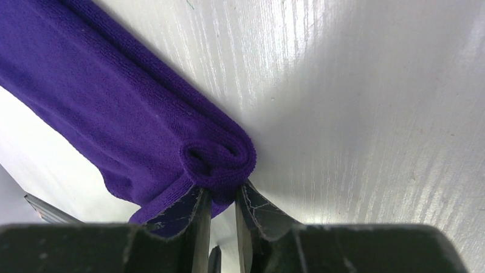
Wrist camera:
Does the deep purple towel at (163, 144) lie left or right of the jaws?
left
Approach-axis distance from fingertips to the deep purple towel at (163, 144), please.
2 cm
